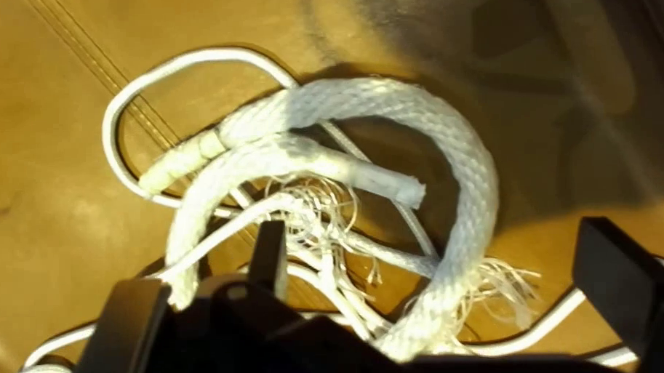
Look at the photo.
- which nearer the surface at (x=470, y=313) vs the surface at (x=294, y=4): The surface at (x=294, y=4)
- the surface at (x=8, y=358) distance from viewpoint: 0.346 metres
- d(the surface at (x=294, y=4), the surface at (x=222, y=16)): 0.036 metres
